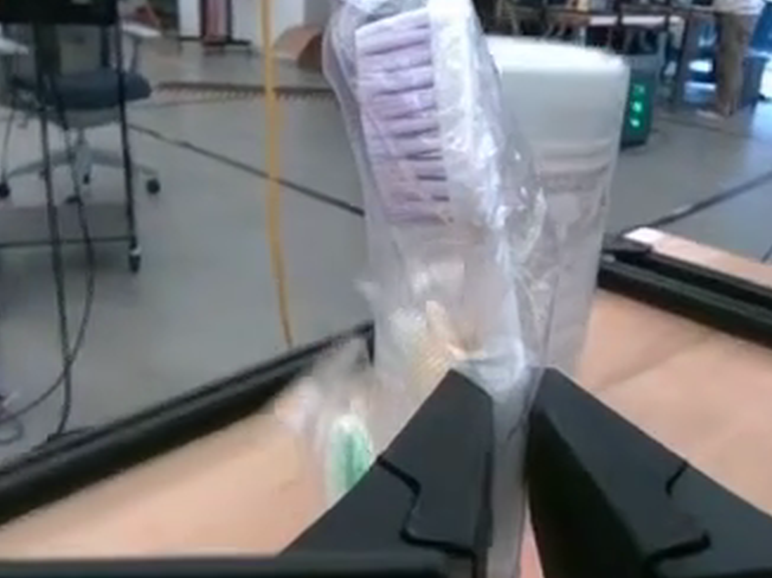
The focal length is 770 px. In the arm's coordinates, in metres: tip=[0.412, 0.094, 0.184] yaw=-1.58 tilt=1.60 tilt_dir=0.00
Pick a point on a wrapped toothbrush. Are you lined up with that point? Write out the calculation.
Wrapped toothbrush: at (425, 65)
Where the gripper would land if it went straight down: (503, 394)
Gap right in the image ≈ -0.015 m
Gap up in the image ≈ 0.018 m
Image right, in the arm's axes = (cos(yaw), sin(yaw)) = (cos(-1.58), sin(-1.58)) = (-0.009, -1.000)
Image up, in the arm's axes = (-sin(yaw), cos(yaw)) = (1.000, -0.009)
Move = gap right × image right + gap up × image up = -0.015 × (-0.009, -1.000) + 0.018 × (1.000, -0.009) = (0.018, 0.015) m
Target = tip + move = (0.412, 0.094) + (0.018, 0.015) = (0.430, 0.109) m
Distance to move = √(0.018² + 0.015²) = 0.023 m
Lined up (within 0.02 m)? 0.023 ≥ 0.02, so no
